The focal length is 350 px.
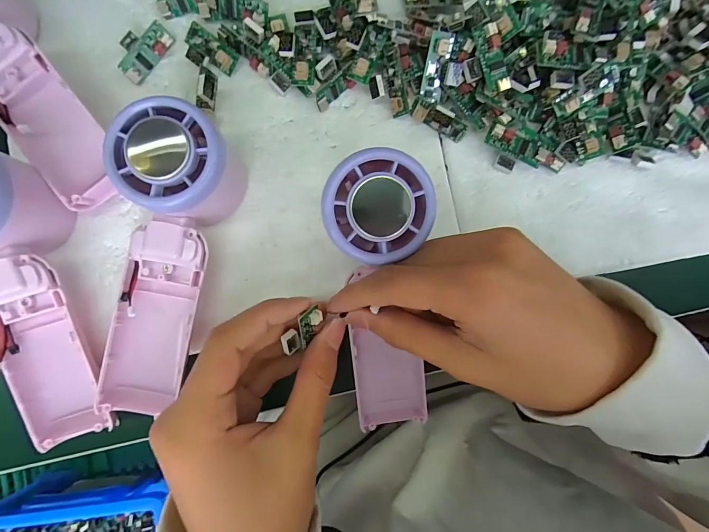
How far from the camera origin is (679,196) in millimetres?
238

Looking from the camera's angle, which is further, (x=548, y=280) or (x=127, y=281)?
(x=127, y=281)

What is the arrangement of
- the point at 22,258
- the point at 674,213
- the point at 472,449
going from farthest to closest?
the point at 472,449 > the point at 674,213 > the point at 22,258

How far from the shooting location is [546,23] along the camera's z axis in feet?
0.697

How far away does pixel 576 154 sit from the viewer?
0.734ft

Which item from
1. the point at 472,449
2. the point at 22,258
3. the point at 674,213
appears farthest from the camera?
the point at 472,449

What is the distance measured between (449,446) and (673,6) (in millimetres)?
351

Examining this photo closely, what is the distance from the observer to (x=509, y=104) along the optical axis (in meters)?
0.223

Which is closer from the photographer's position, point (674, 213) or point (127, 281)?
point (127, 281)

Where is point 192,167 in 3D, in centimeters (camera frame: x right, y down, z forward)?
(-8.0, -4.9, 17.4)

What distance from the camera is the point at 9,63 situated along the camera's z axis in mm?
197

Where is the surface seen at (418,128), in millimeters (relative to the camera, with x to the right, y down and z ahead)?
(42, -91, 235)

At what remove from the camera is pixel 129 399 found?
0.200 meters

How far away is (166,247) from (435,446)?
261 mm

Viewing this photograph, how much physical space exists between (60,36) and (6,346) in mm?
192

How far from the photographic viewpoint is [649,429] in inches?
6.00

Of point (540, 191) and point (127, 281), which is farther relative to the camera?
point (540, 191)

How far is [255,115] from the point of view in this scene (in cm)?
23.1

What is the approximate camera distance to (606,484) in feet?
0.941

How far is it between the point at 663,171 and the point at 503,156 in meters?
0.114

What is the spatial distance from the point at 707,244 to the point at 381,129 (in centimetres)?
23.0

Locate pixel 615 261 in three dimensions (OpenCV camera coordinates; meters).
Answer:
(0.173, -0.003, 0.235)
